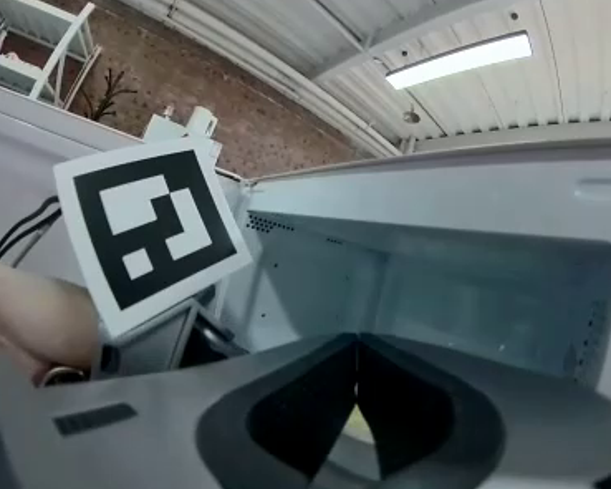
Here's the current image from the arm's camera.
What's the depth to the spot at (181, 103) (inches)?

That's 74.5 inches.

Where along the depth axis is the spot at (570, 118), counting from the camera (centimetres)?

The camera is 138.0 centimetres from the spot at (570, 118).

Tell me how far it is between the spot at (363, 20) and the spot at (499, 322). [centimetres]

Roughly 217.7 centimetres in a straight line.

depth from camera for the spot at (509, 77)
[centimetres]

Maybe 135.7 centimetres.

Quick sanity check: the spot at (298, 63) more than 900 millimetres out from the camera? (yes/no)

Yes.

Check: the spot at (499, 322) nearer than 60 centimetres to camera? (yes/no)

Yes.

